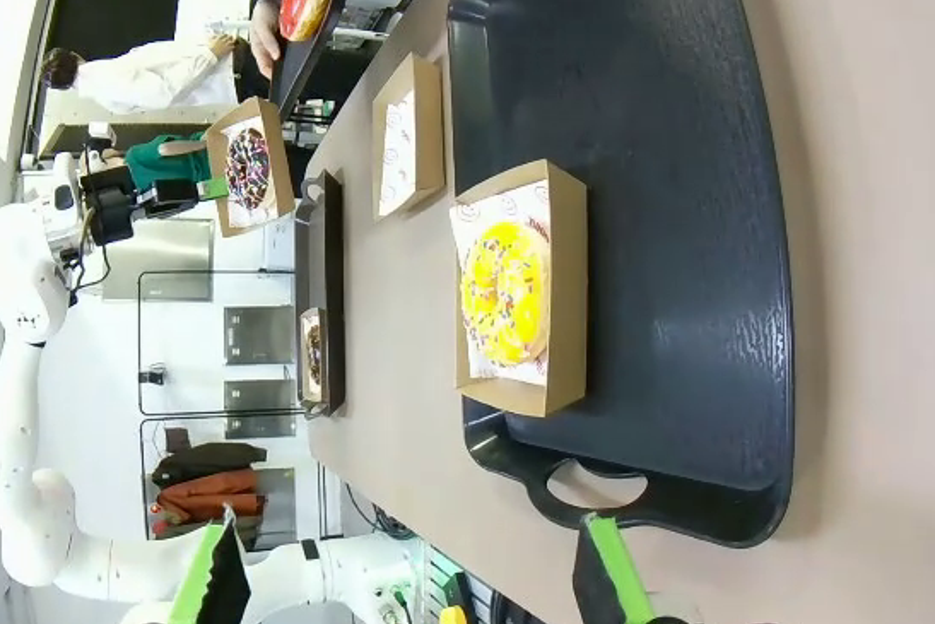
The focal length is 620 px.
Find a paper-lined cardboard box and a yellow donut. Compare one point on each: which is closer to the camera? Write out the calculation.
Paper-lined cardboard box: at (566, 382), depth ≈ 34.1 cm
Yellow donut: at (505, 279), depth ≈ 37.9 cm
Comparison: 34.1 < 37.9
Answer: paper-lined cardboard box
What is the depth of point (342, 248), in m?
0.929
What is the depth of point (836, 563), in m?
0.193
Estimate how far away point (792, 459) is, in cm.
19.3
